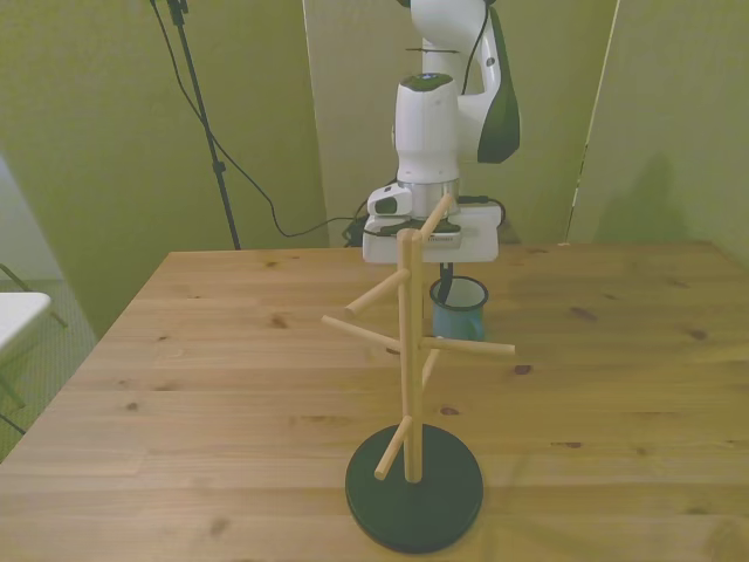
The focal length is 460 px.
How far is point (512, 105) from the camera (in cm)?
63.6
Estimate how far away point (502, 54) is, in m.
0.676
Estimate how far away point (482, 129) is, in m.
0.641
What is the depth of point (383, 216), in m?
0.650
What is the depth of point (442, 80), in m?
0.573
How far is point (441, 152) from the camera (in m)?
0.593
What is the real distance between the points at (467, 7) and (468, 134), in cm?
21.2
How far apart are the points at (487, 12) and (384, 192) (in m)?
0.326
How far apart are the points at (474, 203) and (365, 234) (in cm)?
16.2
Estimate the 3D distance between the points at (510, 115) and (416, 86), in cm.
15.1
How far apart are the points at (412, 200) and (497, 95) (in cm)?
19.7
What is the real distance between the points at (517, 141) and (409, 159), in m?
0.171
